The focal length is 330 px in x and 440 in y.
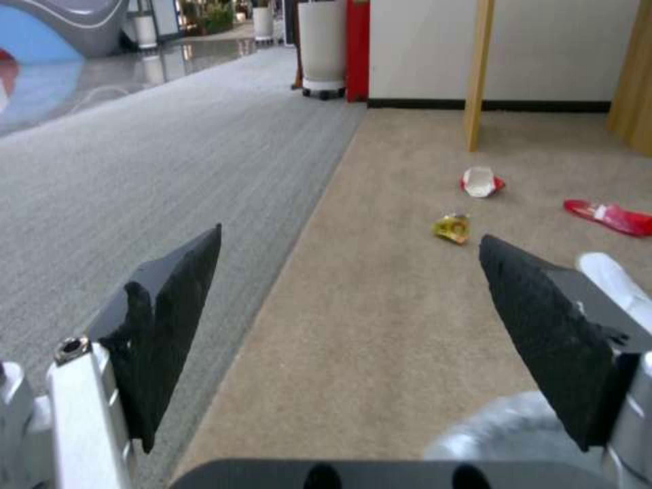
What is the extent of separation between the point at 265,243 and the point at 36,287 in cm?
61.4

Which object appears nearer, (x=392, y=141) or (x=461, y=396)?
(x=461, y=396)

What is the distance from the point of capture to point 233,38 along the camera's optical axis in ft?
20.457

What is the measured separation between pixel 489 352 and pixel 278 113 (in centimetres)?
180.9

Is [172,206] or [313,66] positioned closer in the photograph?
[172,206]

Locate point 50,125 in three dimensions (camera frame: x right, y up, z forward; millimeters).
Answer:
(-1874, 616, 2223)

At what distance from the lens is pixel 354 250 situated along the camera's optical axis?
92.2 centimetres

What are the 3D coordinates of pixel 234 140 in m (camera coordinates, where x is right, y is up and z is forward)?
(-0.491, 0.423, 1.761)

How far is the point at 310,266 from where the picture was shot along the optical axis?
0.880 metres

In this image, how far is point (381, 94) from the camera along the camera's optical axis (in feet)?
6.785

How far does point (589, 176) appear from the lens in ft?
3.885

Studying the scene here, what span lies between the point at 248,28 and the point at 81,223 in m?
6.553

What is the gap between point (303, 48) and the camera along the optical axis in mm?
2320

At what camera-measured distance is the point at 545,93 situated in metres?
1.830

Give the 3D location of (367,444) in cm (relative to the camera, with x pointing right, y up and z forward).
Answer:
(6.3, -23.4, 52.3)

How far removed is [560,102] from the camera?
1820 millimetres

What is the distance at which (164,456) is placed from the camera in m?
0.529

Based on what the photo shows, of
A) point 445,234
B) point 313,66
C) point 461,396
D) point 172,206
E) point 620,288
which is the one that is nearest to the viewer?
point 461,396

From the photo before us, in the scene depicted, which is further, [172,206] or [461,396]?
[172,206]

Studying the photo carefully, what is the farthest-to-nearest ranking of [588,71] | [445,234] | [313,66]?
[313,66] → [588,71] → [445,234]

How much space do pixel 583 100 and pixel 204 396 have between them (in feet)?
7.060

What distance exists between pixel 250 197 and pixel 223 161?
38.0cm

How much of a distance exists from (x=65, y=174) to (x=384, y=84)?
1.720 m
